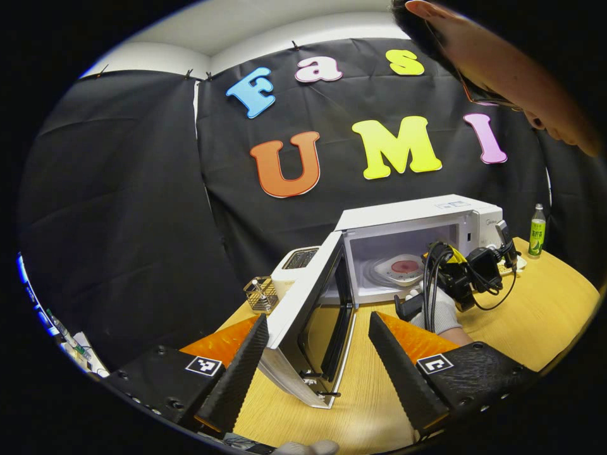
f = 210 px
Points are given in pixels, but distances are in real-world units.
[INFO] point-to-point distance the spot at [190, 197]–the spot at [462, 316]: 102.3 centimeters
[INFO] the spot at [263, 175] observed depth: 81.5 centimeters
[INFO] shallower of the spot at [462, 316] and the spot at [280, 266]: the spot at [462, 316]
